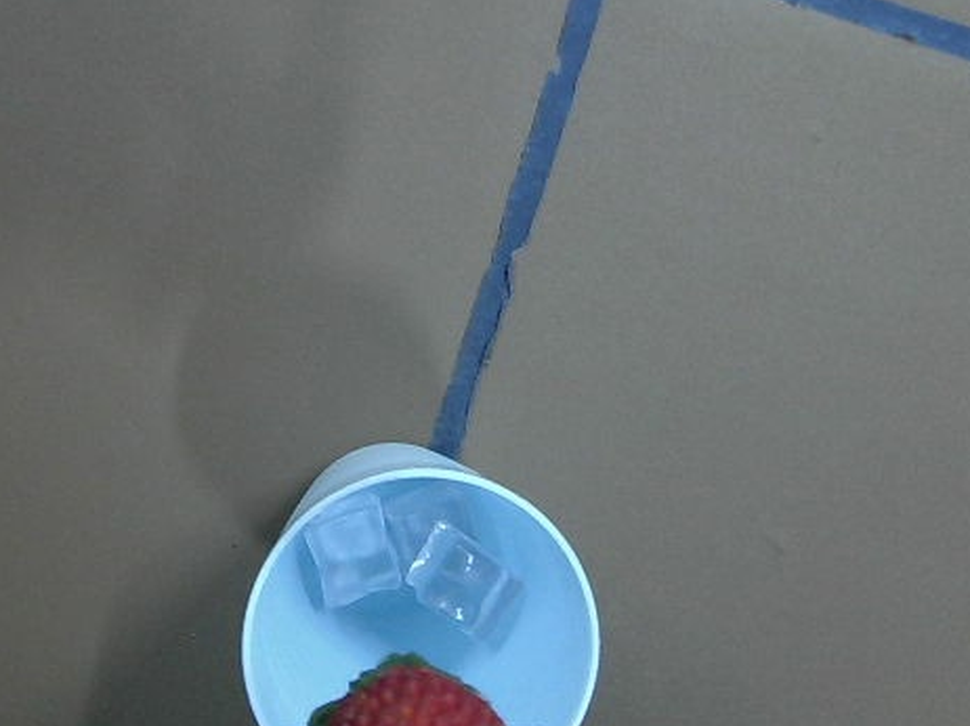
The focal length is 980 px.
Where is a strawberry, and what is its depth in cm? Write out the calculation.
Position in the image: (404, 714)
Edges: (320, 710), (492, 710)
Span in the image = 492 - 320 = 172 px
Actual span: about 2.7 cm
Distance from the camera = focal length * actual span / span in the image = 980 * 2.7 / 172 = 15.4 cm
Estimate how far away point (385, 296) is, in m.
0.29
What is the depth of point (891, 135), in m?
0.30
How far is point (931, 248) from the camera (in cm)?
30.1
